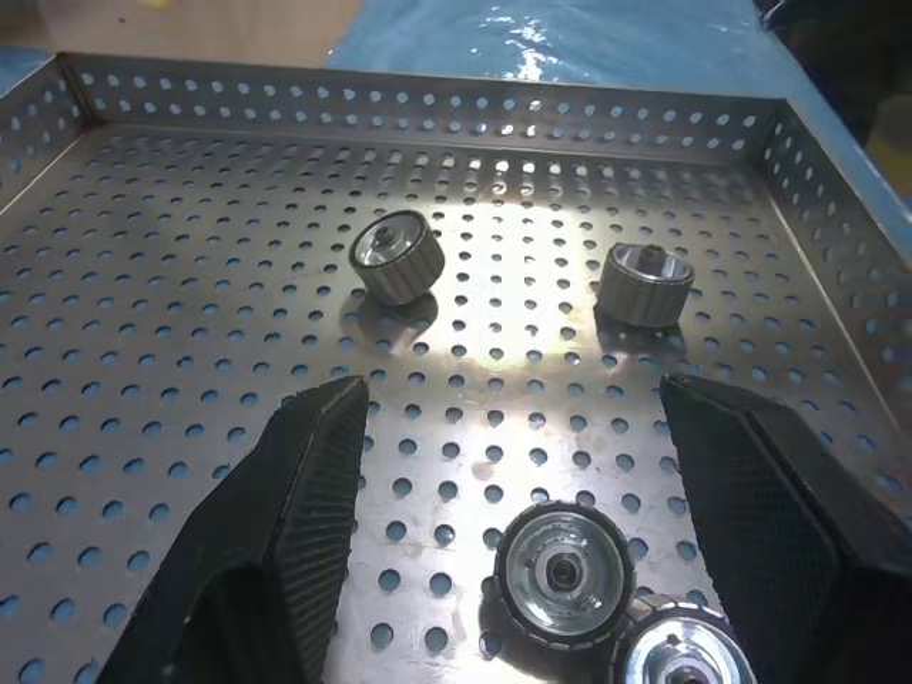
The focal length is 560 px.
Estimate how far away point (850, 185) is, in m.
0.238
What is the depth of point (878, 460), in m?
0.189
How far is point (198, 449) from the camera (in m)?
0.187
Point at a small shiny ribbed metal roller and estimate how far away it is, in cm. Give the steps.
Pixel: (396, 255)
Endpoints: (364, 280), (432, 235)
Span in pixels = √((432 − 364)² + (280 − 235)²) = 82 px
True span ≈ 3.3 cm
Distance from the camera = focal length × true span ÷ span in pixels = 560 × 3.3 ÷ 82 = 22.5 cm
